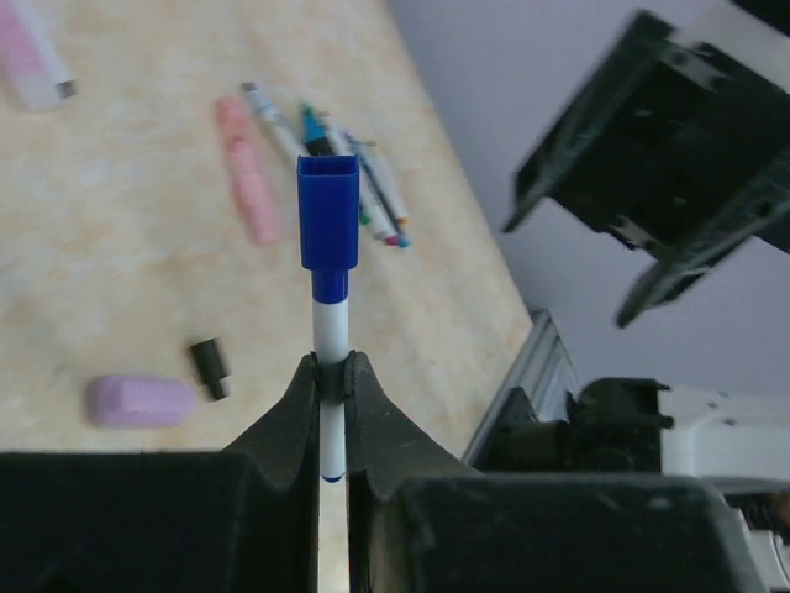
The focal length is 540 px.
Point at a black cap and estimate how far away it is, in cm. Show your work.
Location: (206, 357)
Edge pixels: (202, 342), (222, 398)
Span in the image = sqrt((222 - 202)^2 + (398 - 342)^2) = 59 px
True span ≈ 3.3 cm
Depth = focal length * true span / span in the image = 540 * 3.3 / 59 = 30.2 cm
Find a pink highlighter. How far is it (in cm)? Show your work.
Location: (253, 194)
Edge pixels: (224, 98), (268, 243)
Span in the image = sqrt((268 - 224)^2 + (243 - 98)^2) = 152 px
True span ≈ 10.9 cm
Depth = focal length * true span / span in the image = 540 * 10.9 / 152 = 38.7 cm
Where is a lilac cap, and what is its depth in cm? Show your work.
Location: (130, 400)
Edge pixels: (88, 401), (194, 401)
Span in the image = 194 - 88 = 106 px
True span ≈ 4.9 cm
Depth = focal length * true span / span in the image = 540 * 4.9 / 106 = 25.0 cm
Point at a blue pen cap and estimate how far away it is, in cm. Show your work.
Location: (326, 173)
Edge pixels: (328, 157), (328, 303)
Span in the image = 303 - 157 = 146 px
True span ≈ 3.4 cm
Depth = focal length * true span / span in the image = 540 * 3.4 / 146 = 12.6 cm
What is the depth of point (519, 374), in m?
0.636
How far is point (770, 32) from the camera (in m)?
0.253
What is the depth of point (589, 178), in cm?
29.4
